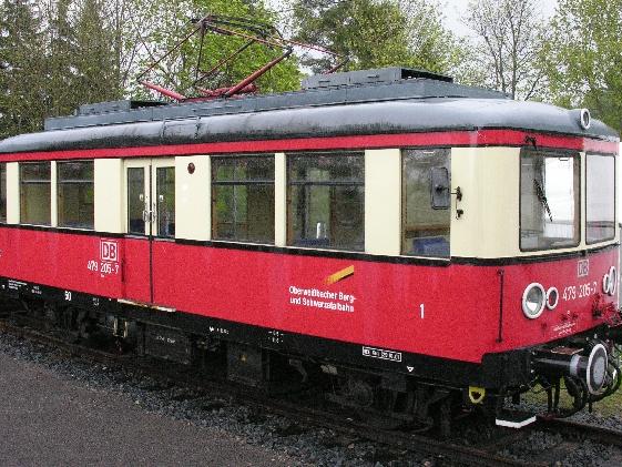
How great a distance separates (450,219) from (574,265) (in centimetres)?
157

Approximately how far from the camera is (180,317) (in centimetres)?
901

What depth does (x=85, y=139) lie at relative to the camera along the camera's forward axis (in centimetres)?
1038

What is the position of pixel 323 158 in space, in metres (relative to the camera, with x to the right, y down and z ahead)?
(0.12, -0.71, 7.25)

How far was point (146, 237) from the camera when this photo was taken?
946cm

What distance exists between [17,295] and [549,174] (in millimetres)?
9024

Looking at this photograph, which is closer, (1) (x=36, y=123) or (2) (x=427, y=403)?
(2) (x=427, y=403)

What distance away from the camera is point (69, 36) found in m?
23.5

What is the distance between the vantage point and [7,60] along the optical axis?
26.0m

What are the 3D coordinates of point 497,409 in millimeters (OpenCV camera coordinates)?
(1603, 1517, 6563)

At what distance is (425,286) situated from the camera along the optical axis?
253 inches

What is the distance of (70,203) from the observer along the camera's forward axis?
422 inches

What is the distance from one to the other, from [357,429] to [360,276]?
171cm

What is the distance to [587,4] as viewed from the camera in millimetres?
31129

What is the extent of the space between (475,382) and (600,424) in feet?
7.73

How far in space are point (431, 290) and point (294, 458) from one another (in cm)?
206

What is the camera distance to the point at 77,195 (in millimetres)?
10586

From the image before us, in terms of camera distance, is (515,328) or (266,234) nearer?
(515,328)

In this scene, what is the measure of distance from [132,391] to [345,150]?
444 centimetres

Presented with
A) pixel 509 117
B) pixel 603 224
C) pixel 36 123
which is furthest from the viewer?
pixel 36 123

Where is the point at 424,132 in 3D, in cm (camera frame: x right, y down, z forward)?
(95, -85, 640)

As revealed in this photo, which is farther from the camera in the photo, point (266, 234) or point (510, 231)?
point (266, 234)

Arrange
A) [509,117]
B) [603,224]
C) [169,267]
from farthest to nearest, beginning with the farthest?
[169,267]
[603,224]
[509,117]
